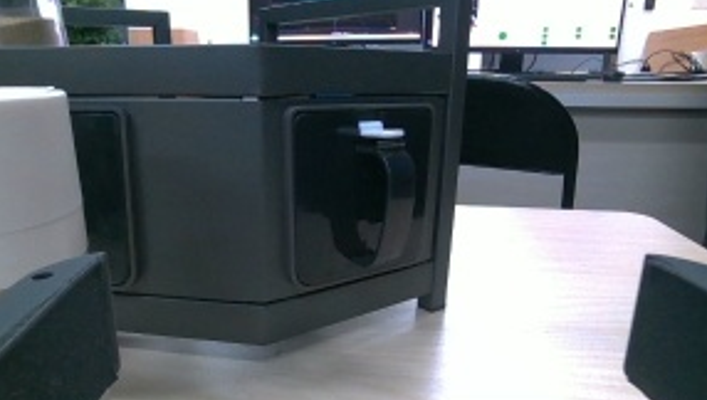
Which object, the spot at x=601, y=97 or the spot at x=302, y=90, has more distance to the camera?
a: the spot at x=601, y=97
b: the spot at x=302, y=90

a

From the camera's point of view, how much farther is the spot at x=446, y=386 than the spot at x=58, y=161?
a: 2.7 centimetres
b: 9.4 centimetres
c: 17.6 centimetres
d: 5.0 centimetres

b

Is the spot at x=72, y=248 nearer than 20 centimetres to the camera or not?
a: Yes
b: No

a

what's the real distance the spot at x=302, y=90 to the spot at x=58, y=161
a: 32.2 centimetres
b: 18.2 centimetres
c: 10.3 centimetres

c

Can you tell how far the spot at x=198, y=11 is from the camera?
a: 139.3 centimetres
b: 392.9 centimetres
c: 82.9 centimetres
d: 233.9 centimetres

b

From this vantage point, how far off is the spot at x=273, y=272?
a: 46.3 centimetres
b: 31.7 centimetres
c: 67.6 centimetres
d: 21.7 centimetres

d

